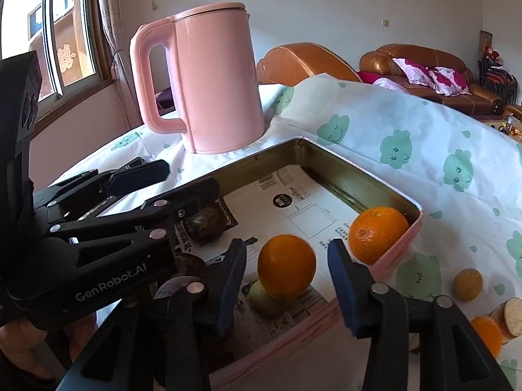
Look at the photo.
Camera distance of the orange at (285, 259) (centimeters)? 11.6 cm.
Is the orange at (285, 259) more than 2 cm in width? Yes.
How far away from the viewer does the pink kettle at (208, 43) sit (centimeters)? 23.3 cm.
